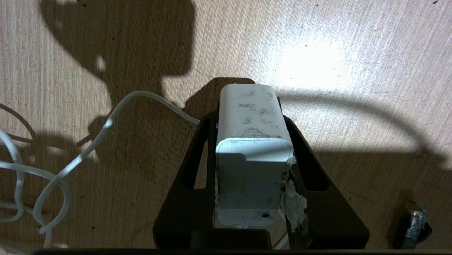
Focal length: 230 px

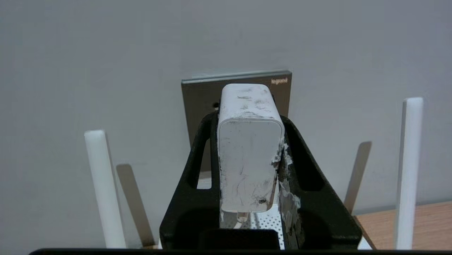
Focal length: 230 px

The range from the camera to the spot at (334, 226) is 0.062 m.
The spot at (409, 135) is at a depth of 0.167 m.
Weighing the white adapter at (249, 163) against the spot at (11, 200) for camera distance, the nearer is the white adapter at (249, 163).
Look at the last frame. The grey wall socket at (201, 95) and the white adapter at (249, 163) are 0.092 m apart.
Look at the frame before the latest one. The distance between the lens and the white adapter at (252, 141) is 0.087 m.
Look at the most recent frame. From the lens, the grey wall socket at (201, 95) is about 0.170 m away.
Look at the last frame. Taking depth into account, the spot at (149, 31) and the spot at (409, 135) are 0.200 m apart.
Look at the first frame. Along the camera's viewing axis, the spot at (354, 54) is 0.129 m out.
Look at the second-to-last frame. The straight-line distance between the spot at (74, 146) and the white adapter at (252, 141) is 0.127 m.
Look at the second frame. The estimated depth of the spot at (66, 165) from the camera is 0.204 m.
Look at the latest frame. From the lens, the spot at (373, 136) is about 0.222 m away.
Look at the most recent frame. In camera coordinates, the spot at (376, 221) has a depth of 0.279 m.
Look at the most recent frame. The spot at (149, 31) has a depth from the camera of 0.156 m.
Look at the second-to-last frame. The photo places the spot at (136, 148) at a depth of 0.149 m.
